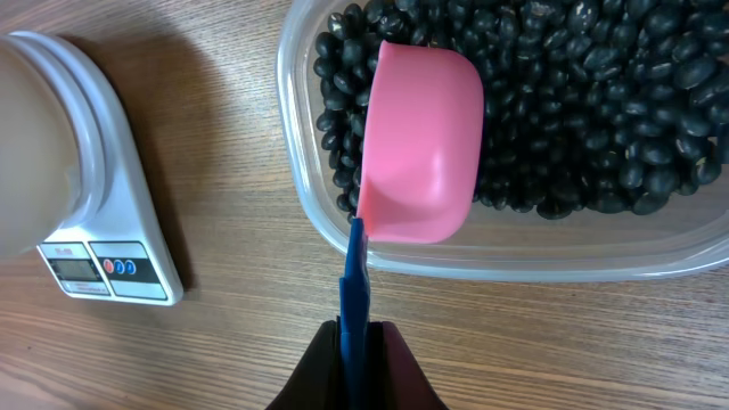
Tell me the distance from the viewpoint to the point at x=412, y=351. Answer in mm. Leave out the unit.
247

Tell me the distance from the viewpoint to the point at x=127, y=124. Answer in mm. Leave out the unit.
266

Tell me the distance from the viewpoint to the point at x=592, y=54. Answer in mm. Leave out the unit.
124

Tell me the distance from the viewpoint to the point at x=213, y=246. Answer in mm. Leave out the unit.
285

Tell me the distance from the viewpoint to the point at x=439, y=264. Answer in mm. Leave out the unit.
143

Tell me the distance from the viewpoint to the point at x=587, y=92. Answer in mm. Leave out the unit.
133

